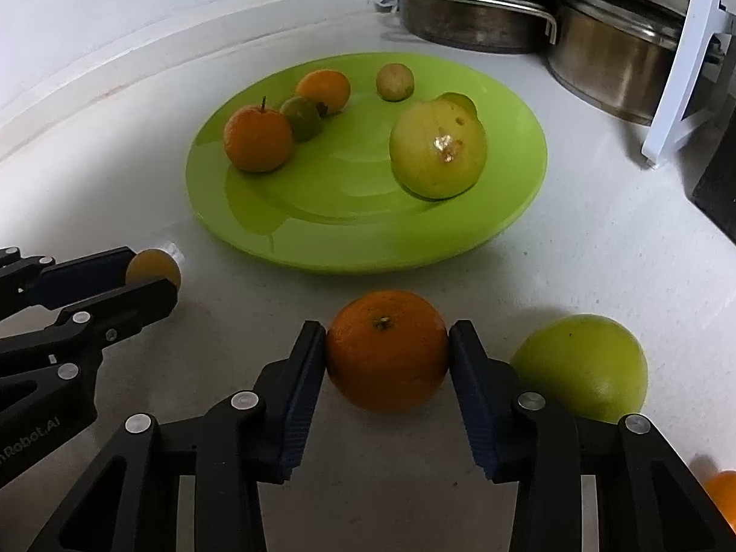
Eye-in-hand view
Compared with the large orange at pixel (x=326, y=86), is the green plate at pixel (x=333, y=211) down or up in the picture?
down
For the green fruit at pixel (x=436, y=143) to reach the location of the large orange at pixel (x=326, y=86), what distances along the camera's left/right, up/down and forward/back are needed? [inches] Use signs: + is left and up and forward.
[+2.4, +2.2, +2.8]
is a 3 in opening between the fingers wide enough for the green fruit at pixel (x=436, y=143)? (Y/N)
Y
